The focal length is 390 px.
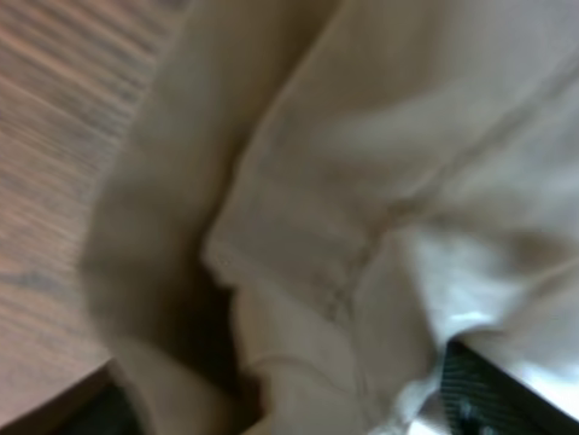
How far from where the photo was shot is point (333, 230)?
3.34 inches

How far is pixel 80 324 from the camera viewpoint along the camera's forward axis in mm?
121

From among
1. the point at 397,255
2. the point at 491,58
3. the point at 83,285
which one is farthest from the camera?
the point at 83,285

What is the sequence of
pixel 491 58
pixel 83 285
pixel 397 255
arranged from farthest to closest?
pixel 83 285 > pixel 397 255 > pixel 491 58

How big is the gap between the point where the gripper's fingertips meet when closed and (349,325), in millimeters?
13

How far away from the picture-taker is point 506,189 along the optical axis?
7.2cm

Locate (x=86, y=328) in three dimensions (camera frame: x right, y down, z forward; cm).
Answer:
(-6.1, 3.4, 12.2)

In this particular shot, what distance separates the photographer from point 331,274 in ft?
0.297

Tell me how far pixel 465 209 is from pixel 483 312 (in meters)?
0.030

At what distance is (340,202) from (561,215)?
0.044m

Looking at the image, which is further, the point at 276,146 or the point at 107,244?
the point at 107,244

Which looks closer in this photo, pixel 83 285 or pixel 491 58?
pixel 491 58

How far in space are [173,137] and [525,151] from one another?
0.209 feet

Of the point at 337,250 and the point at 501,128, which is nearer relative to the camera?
the point at 501,128

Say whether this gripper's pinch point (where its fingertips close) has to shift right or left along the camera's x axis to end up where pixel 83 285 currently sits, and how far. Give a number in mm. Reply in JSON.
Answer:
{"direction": "left", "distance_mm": 60}

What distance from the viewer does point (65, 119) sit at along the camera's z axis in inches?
2.97

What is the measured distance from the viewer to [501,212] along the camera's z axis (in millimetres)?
75

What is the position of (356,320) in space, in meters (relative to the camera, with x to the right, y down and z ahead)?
(0.017, 0.025, 0.095)

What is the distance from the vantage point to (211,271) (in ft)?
0.317

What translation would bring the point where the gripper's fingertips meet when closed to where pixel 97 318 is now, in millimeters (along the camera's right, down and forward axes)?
(-60, -5, 22)

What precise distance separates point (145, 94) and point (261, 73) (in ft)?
0.068

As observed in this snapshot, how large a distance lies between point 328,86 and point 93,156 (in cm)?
4.9

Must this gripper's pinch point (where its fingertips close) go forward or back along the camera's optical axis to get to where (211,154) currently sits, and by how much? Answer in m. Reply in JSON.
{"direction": "back", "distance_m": 0.019}

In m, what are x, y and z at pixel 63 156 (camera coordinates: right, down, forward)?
(-0.046, -0.012, 0.081)

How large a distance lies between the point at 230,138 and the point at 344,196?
25 mm

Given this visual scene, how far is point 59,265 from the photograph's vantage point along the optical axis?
105mm

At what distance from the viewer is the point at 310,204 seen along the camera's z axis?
8.2 cm
